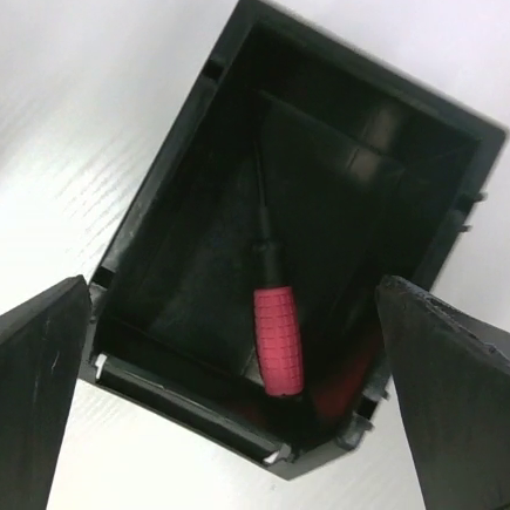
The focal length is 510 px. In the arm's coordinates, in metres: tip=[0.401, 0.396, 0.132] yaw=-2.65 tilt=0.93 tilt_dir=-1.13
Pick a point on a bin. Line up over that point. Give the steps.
Bin: pixel (149, 199)
Where the gripper would land: (220, 271)
Gap right in the image ≈ -0.030 m
Gap up in the image ≈ 0.029 m
Image right, in the arm's axes = (cos(yaw), sin(yaw)) = (cos(-2.65), sin(-2.65)) = (-0.882, -0.472)
Image up, in the arm's axes = (-sin(yaw), cos(yaw)) = (0.472, -0.882)
Move = gap right × image right + gap up × image up = -0.030 × (-0.882, -0.472) + 0.029 × (0.472, -0.882) = (0.040, -0.011) m
Goal = tip + move = (0.401, 0.396) + (0.040, -0.011) = (0.441, 0.385) m
Distance to move = √(0.040² + (-0.011)²) = 0.041 m
Lined up before moving (within 0.02 m)? 0.041 ≥ 0.02, so no
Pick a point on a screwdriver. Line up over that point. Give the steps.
Screwdriver: pixel (278, 338)
Where the gripper would land: (220, 271)
Gap right in the image ≈ 0.028 m
Gap up in the image ≈ -0.032 m
Image right, in the arm's axes = (cos(yaw), sin(yaw)) = (cos(-2.65), sin(-2.65)) = (-0.882, -0.472)
Image up, in the arm's axes = (-sin(yaw), cos(yaw)) = (0.472, -0.882)
Move = gap right × image right + gap up × image up = 0.028 × (-0.882, -0.472) + (-0.032) × (0.472, -0.882) = (-0.040, 0.015) m
Goal = tip + move = (0.401, 0.396) + (-0.040, 0.015) = (0.361, 0.411) m
Distance to move = √((-0.040)² + 0.015²) = 0.043 m
Lined up before moving (within 0.02 m)? 0.043 ≥ 0.02, so no
